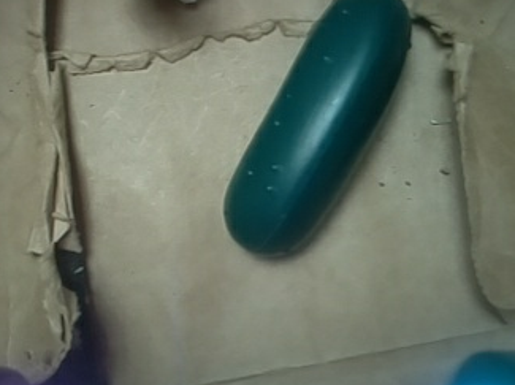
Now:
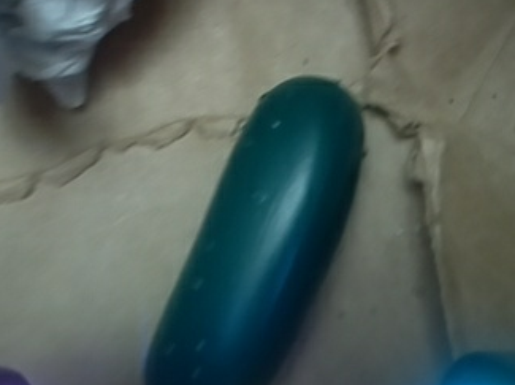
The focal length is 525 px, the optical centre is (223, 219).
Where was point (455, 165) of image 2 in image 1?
[482, 70]
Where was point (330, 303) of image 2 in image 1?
[372, 171]
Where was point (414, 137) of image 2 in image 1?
[450, 45]
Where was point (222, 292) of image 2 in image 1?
[292, 130]
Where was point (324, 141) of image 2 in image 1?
[379, 28]
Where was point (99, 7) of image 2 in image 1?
out of view
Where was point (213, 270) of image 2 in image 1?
[286, 115]
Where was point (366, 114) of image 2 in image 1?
[414, 25]
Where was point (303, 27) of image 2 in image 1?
out of view
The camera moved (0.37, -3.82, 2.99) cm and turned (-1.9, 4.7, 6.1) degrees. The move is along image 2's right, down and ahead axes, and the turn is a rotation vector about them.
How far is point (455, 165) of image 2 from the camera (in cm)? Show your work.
In image 1: (482, 70)
Lens distortion: too large to triangulate
Depth by eye ≈ 10.6 cm
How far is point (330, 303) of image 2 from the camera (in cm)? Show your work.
In image 1: (372, 171)
Lens distortion: small
Without the rotation = (372, 171) rotated by (1.9, -4.7, -6.1) degrees = (320, 141)
Disparity in y = 141 − 303 = -162 px
Pixels from centre = 141 − 219 = -78 px
Depth = (focal length × move down − pixels from centre × move ahead) ÷ disparity = (525 × (-3.82) − (-78) × 2.99) ÷ (-162) = (-2005.5 − (-233.22)) ÷ (-162) = -1772.28 ÷ (-162) = 10.9 cm
